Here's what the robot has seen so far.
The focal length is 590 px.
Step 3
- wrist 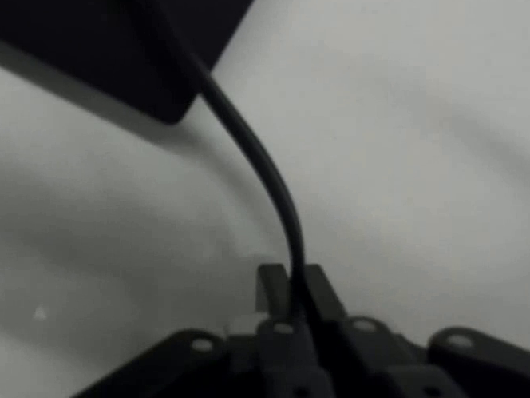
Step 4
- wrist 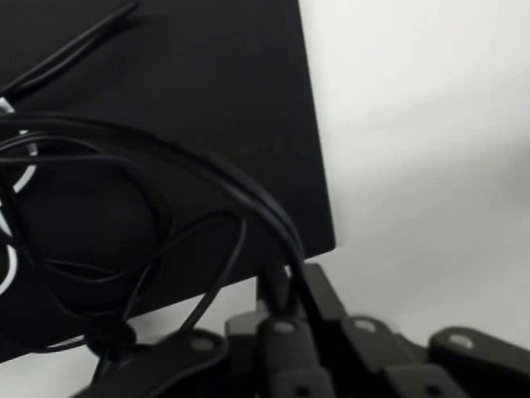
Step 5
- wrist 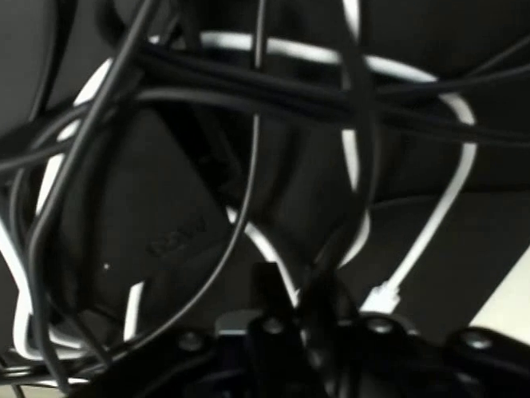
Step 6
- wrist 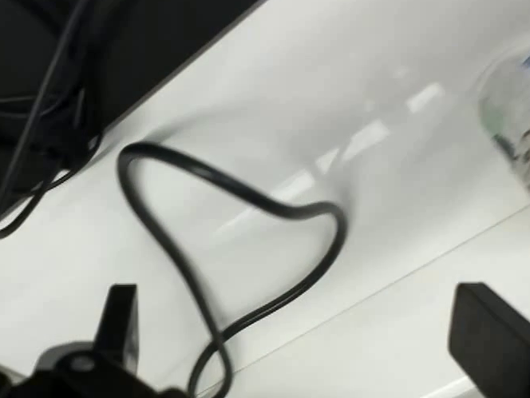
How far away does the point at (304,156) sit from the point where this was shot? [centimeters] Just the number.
39.8
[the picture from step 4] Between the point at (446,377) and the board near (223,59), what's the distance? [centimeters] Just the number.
21.2
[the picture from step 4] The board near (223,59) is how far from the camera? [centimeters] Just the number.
28.6
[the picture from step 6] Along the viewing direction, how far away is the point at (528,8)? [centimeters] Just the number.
36.5
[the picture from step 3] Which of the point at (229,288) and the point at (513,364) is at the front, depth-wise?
point at (513,364)
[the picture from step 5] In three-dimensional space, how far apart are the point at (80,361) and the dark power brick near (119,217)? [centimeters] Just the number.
6.1
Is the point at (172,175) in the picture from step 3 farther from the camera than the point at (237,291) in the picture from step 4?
nope
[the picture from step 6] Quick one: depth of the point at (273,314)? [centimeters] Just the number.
51.0
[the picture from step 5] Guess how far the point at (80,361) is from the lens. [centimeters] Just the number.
19.0
